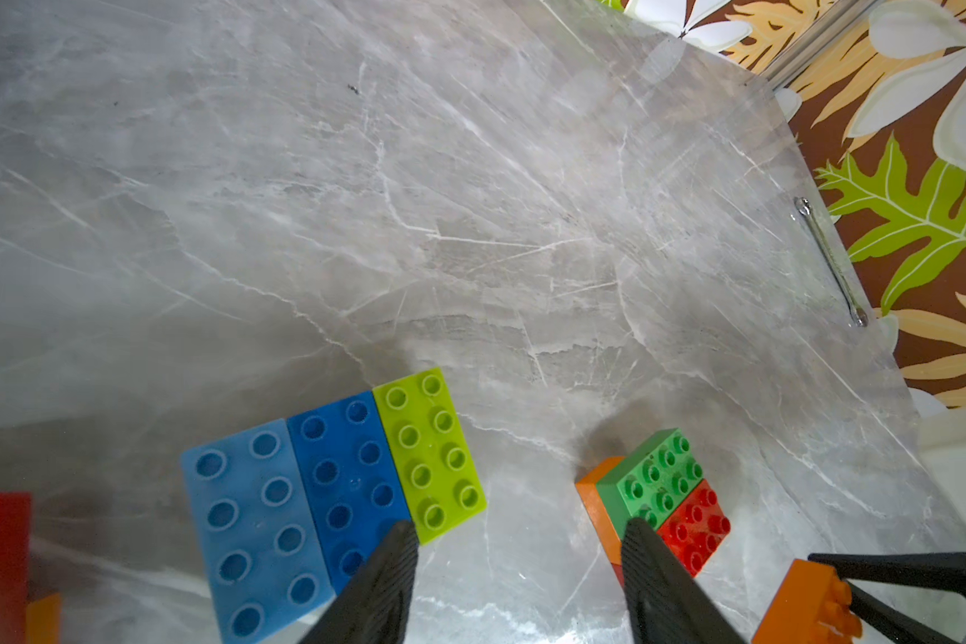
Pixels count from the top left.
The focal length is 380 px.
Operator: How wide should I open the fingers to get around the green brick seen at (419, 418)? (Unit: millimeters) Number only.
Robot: 31
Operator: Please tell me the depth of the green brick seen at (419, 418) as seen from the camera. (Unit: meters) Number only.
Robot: 0.165
